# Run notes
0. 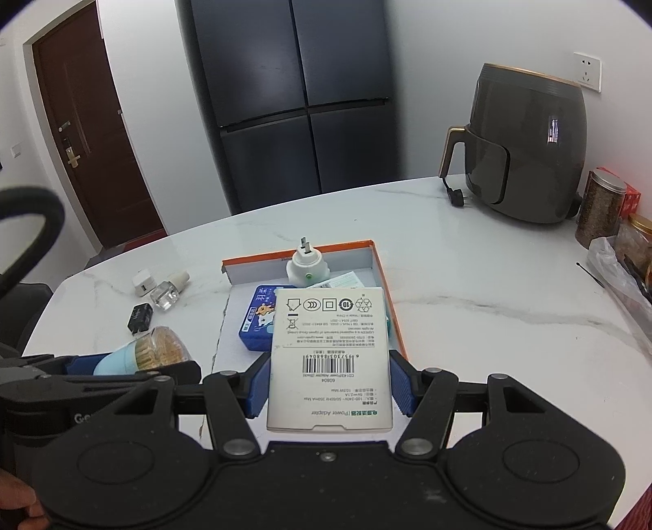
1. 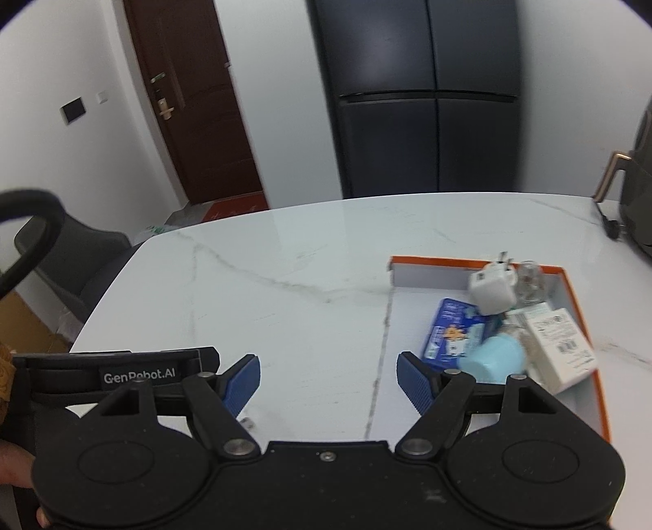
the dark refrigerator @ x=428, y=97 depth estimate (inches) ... 40.1
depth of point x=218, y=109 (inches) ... 72.1
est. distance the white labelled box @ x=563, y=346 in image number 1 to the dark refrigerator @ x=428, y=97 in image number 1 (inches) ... 46.0
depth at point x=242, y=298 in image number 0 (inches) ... 17.5
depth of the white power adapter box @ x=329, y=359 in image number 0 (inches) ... 5.1
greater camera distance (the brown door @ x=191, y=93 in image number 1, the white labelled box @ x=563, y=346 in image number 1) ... brown door
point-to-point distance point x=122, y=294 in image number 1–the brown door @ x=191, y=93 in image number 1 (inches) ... 78.0
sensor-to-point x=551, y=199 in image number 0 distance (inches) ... 17.3
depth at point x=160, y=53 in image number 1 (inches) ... 58.0
